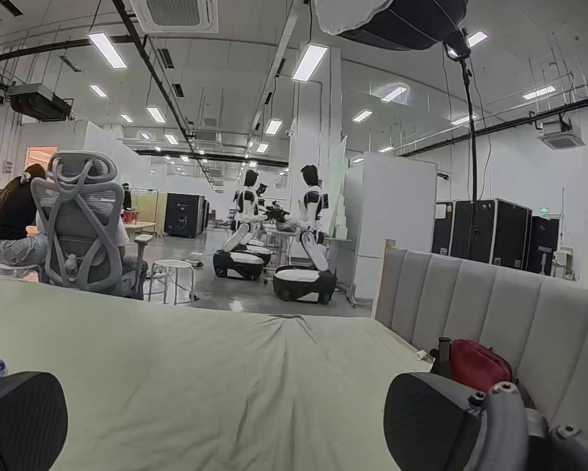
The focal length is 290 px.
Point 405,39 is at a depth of 1.02 meters.
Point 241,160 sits 7.37 meters from the camera.
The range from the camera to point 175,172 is 7.29 meters.
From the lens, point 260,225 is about 4.00 meters away.
